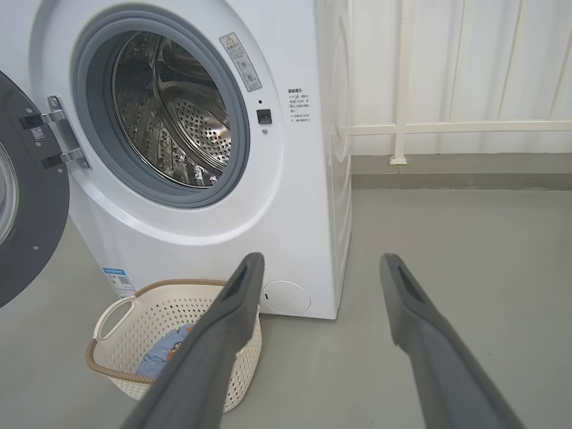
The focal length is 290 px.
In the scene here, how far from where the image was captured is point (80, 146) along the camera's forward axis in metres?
0.570

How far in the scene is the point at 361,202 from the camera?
1.118m

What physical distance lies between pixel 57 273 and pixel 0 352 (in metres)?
0.307

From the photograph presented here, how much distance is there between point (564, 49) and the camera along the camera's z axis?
87.5 centimetres

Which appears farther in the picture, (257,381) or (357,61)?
(357,61)

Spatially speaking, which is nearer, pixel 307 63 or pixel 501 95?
pixel 307 63

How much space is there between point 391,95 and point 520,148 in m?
0.590

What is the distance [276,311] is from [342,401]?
0.223m

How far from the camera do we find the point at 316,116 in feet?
1.339

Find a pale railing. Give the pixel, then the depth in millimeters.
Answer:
(497, 127), 1006 millimeters

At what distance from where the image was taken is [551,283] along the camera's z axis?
2.051 ft

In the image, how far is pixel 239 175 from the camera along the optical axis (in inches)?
20.39

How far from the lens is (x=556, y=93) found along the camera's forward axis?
0.912 metres

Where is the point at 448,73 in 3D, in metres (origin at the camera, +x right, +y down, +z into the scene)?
(0.600, -0.522, 1.029)

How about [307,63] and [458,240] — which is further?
[458,240]

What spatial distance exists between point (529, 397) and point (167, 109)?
0.927 metres

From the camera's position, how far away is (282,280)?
59.1cm

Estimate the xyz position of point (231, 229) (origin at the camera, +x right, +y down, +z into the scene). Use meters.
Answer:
(-0.104, 0.028, 0.578)
